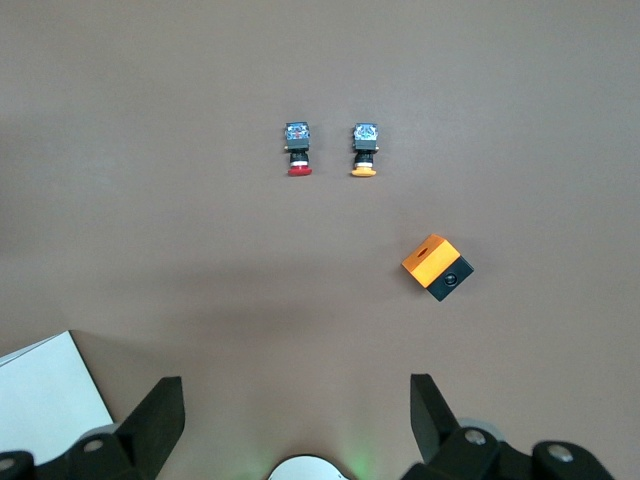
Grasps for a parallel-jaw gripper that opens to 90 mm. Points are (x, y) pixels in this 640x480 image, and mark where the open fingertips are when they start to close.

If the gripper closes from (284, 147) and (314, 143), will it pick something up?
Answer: Yes

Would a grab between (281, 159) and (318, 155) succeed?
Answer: Yes

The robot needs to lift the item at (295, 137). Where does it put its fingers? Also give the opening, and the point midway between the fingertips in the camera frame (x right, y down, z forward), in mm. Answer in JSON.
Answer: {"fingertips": [[282, 151], [316, 149]], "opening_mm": 53, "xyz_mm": [-36, -144, 613]}

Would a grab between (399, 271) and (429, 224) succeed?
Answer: No

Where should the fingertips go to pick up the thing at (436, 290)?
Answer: [[420, 289], [454, 244]]

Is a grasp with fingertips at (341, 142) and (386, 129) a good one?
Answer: Yes

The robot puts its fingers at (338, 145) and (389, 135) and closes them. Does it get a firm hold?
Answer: Yes

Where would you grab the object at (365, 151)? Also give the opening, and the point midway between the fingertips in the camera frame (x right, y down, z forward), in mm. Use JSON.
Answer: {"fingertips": [[346, 149], [382, 151]], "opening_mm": 57, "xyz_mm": [67, -144, 612]}

